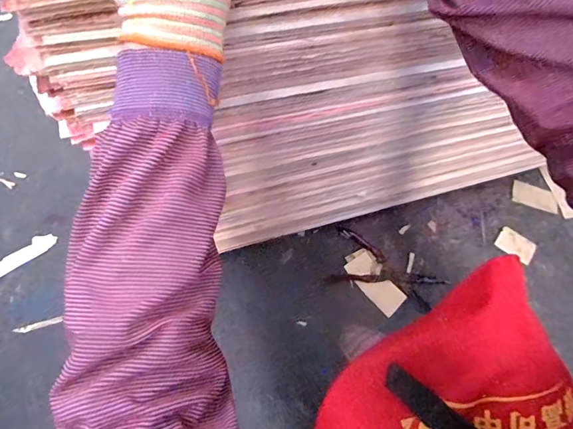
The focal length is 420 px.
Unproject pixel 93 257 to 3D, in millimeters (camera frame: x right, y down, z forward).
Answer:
(-104, 23, 226)

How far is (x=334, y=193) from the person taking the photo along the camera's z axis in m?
0.764

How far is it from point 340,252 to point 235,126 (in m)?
0.488

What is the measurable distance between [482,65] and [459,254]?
0.711 m

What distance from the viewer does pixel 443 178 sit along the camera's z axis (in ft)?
2.760

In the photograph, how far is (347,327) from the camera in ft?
2.801

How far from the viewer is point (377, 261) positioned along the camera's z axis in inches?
36.27

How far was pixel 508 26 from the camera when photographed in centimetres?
28.1

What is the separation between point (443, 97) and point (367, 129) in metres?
0.110

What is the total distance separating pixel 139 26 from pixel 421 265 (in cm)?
82.4

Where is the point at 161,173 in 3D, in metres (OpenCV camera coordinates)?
(-0.068, -0.022, 0.230)

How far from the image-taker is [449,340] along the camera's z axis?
0.464 meters

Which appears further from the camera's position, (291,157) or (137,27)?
(291,157)

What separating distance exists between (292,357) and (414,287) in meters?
0.301

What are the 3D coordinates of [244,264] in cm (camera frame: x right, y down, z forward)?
(-9.0, 10.8, 90.5)

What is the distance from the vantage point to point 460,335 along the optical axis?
0.457 metres

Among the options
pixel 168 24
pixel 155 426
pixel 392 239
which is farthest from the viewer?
pixel 392 239

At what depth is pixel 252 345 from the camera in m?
0.838

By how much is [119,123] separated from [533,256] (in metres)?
0.969

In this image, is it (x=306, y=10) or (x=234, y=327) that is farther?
(x=234, y=327)

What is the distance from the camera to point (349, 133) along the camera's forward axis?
1.993 ft

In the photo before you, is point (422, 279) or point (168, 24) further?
point (422, 279)

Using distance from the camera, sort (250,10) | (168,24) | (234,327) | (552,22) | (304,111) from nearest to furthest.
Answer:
(168,24) < (552,22) < (250,10) < (304,111) < (234,327)
